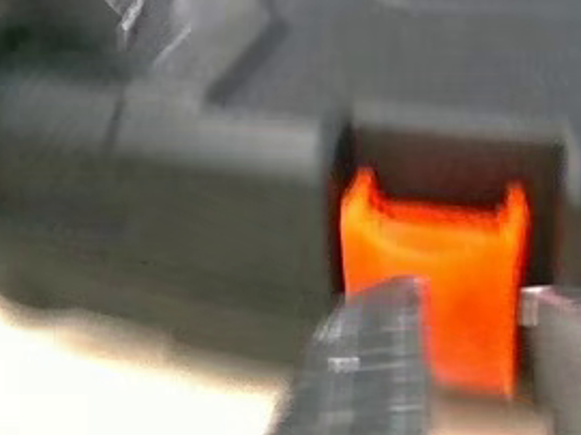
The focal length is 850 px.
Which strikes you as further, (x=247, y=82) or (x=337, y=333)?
(x=247, y=82)

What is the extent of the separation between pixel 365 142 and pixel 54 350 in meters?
0.09

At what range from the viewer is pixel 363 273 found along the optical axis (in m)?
0.14

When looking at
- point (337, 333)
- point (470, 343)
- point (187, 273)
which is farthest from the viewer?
point (187, 273)

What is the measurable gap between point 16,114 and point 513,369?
9.9 centimetres

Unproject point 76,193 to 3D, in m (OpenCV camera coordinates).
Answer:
(-0.038, -0.004, 0.164)

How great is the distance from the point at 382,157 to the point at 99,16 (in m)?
0.06

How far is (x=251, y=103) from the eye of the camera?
14.7cm

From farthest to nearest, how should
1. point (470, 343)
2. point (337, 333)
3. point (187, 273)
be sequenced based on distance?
1. point (187, 273)
2. point (470, 343)
3. point (337, 333)

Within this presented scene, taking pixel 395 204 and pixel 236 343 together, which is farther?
pixel 236 343

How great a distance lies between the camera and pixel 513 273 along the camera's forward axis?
129 mm

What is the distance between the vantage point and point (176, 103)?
150 mm

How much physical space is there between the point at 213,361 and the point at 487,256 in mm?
73

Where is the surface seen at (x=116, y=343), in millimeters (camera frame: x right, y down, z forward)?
(-37, 28, 193)

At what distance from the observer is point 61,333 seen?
7.77 inches

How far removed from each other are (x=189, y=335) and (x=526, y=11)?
3.68 inches

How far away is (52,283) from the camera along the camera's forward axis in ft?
0.61

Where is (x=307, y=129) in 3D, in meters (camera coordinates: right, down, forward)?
(0.003, -0.014, 0.139)

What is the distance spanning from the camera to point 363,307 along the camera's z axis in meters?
0.10

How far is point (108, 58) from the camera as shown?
16.5 cm

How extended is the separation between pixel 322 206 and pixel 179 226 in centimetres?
3.0

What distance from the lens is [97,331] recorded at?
197 mm

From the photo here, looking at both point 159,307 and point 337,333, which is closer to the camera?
point 337,333
